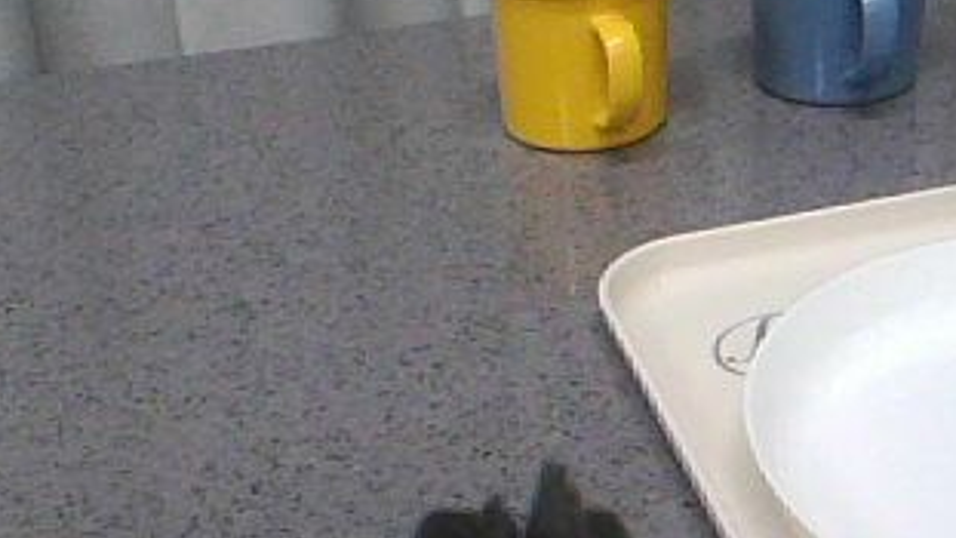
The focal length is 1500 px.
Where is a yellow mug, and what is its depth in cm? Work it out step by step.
Location: (570, 96)
Opposite edges: (496, 39), (665, 39)
Span in the image = 665 - 496 = 169 px
Real span ≈ 6.6 cm
Distance = focal length * real span / span in the image = 1500 * 6.6 / 169 = 58.6 cm
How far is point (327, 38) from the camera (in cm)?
73.8
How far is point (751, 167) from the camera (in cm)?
57.6
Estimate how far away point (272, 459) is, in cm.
42.7
